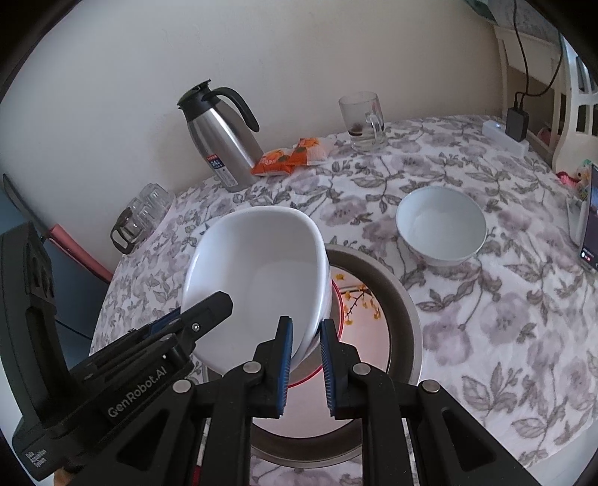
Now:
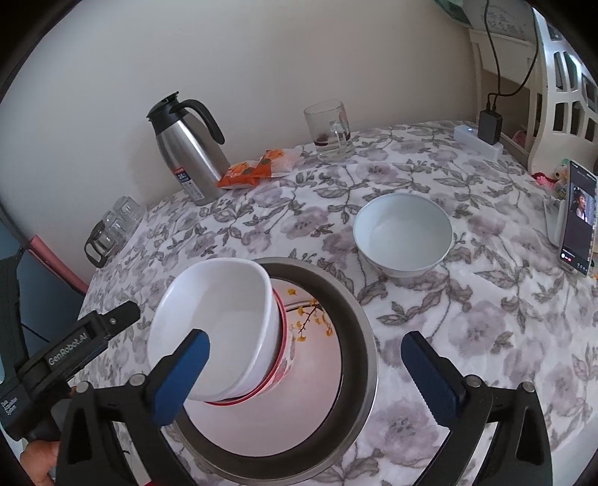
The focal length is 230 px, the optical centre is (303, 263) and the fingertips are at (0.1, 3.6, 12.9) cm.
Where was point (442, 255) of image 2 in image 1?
[478, 246]
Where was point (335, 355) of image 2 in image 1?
[384, 337]
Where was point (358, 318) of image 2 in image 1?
[404, 301]
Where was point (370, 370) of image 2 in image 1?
[416, 350]
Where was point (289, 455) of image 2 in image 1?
[337, 435]
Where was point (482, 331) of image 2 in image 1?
[509, 320]
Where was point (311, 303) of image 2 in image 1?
[359, 288]
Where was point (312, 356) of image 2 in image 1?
[359, 339]
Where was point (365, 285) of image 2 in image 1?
[405, 272]
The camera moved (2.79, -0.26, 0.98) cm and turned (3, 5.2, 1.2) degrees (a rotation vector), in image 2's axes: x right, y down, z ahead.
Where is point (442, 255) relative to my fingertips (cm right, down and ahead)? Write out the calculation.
Same point in image 1: (478, 246)
Lens distortion: too large to triangulate
Depth ~ 20.0 cm
Right of the camera ~ 14.0 cm
Down from the camera ~ -0.8 cm
Offset = (right, down, depth) - fingertips = (14.0, -0.8, 20.0) - (0.1, 3.6, 12.9) = (13.9, -4.4, 7.1) cm
Between the fingers? no
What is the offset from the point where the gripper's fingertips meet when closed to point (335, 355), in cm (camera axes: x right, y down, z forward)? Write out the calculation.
Same point in image 1: (384, 337)
Lens distortion: too large to triangulate
Depth ~ 17.6 cm
Right of the camera ~ 2.7 cm
Down from the camera ~ 7.5 cm
Offset = (right, down, depth) - fingertips = (2.7, 7.5, 17.6) - (0.1, 3.6, 12.9) = (2.6, 3.9, 4.7) cm
Between the fingers? no
